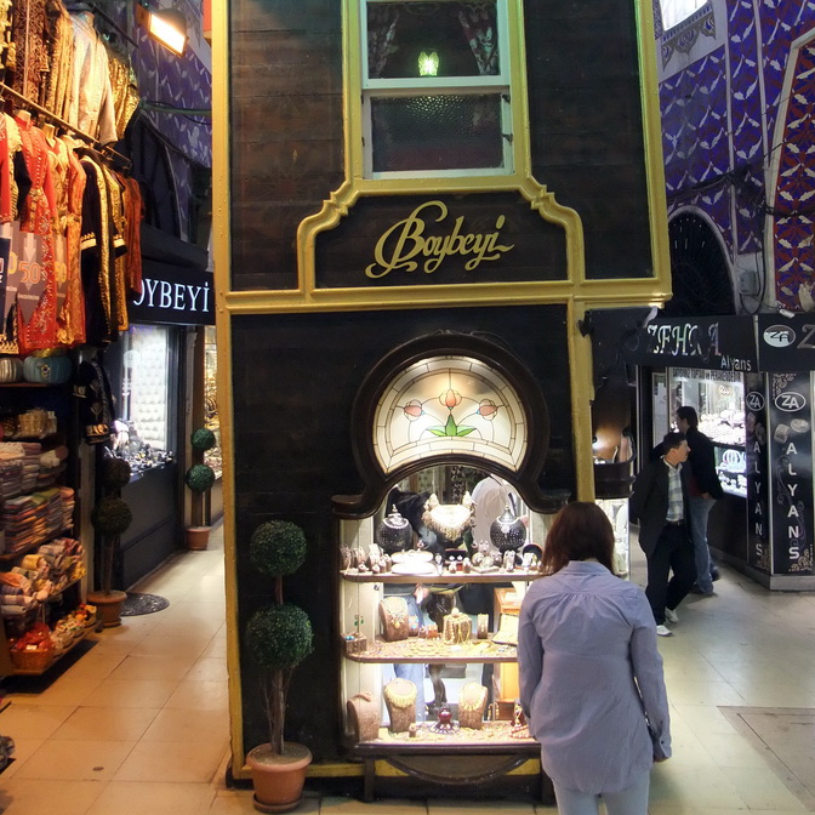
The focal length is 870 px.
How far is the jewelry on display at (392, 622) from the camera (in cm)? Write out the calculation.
Opposite edges: (394, 596), (394, 642)
Real size ≈ 27.4 cm
Size in the image = 642 - 596 = 46 px
Distance from the camera = focal length · real size / size in the image = 870 · 27.4 / 46 = 518.2 cm
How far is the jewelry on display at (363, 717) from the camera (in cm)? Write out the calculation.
Opposite edges: (363, 692), (363, 742)
Real size ≈ 29.0 cm
Size in the image = 742 - 692 = 50 px
Distance from the camera = focal length · real size / size in the image = 870 · 29.0 / 50 = 504.6 cm
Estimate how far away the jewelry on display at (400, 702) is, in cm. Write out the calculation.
Opposite edges: (399, 678), (399, 733)
Real size ≈ 32.5 cm
Size in the image = 733 - 678 = 55 px
Distance from the camera = focal length · real size / size in the image = 870 · 32.5 / 55 = 514.1 cm
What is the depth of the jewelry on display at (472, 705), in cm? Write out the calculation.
Opposite edges: (474, 681), (469, 728)
Real size ≈ 28.1 cm
Size in the image = √((474 - 469)² + (728 - 681)²) = 47 px
Distance from the camera = focal length · real size / size in the image = 870 · 28.1 / 47 = 520.1 cm
